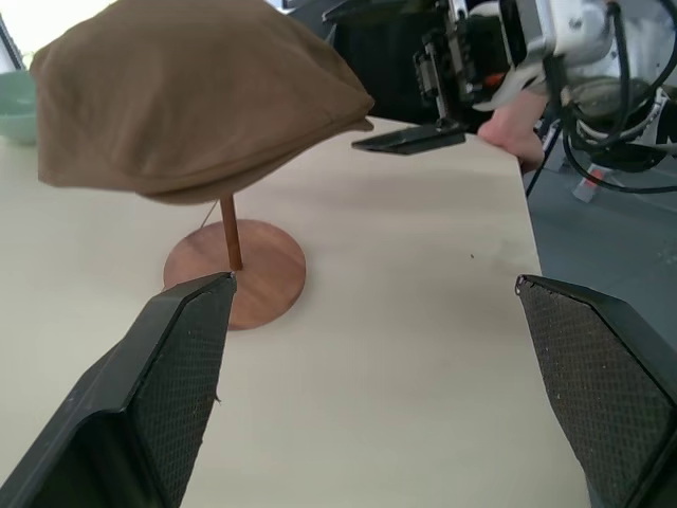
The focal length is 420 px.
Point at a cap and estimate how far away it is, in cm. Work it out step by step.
Location: (202, 95)
Edge pixels: (37, 102), (373, 102)
Apparent span = 373 - 37 = 336 px
True span ≈ 19.8 cm
Distance from the camera = focal length · true span / apparent span = 420 · 19.8 / 336 = 24.8 cm
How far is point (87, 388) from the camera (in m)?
0.060
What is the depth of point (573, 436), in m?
0.080
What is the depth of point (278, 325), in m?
0.381
